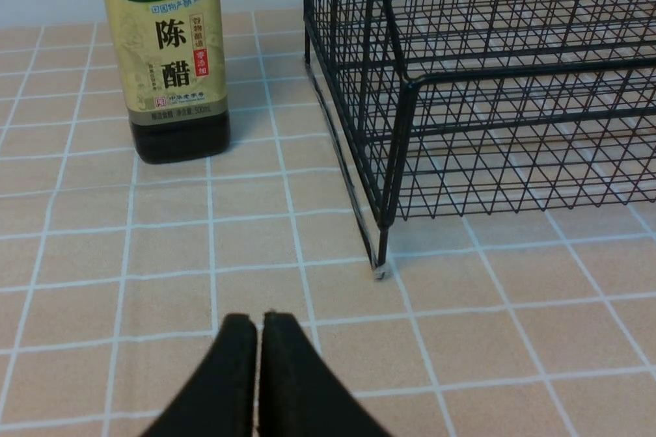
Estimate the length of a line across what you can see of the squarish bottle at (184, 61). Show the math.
Real size ≈ 6.0 cm
Endpoints: (118, 66), (223, 59)
Size in the image = √((223 − 118)² + (66 − 59)²) = 105 px
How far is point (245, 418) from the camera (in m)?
0.078
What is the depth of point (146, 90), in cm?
34.0
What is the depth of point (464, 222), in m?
0.331
